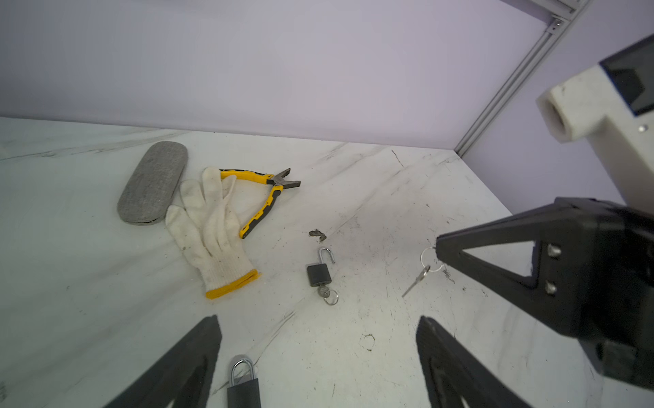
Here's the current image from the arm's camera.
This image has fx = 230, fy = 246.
1. how far r the fingers from the grey fabric case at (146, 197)
About 34.3 centimeters
2. How far should the end effector advance along its axis to be level with the yellow-handled pliers?
About 35.0 centimeters
3. Is the gap between the fingertips and the white glove smaller than 43 centimeters?
Yes
4. Which way must you shift to be aligned with the yellow-handled pliers: left or right?
Left
